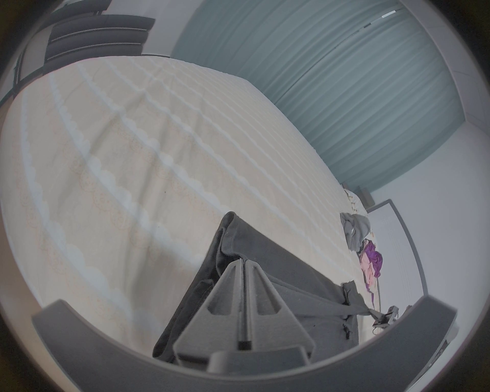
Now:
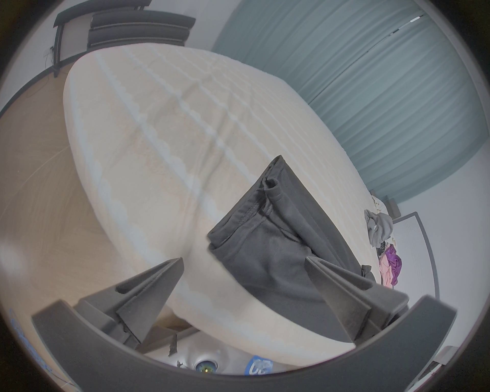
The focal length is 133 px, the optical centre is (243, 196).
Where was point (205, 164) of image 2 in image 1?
[129, 264]
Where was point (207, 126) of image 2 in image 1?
[125, 194]
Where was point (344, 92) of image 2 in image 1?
[311, 89]
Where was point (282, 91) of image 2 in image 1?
[244, 95]
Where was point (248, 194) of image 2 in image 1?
[193, 284]
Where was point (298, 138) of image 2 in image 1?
[262, 158]
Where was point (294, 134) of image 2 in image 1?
[257, 153]
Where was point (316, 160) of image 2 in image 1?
[285, 181]
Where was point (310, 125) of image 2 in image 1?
[277, 131]
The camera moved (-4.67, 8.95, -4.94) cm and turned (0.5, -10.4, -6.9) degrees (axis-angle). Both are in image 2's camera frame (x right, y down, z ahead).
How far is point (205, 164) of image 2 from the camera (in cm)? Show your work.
In image 1: (129, 264)
Lens distortion: too large to triangulate
Depth by eye ≈ 15.6 cm
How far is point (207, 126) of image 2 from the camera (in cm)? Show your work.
In image 1: (125, 194)
Lens distortion: too large to triangulate
Depth by eye ≈ 18.3 cm
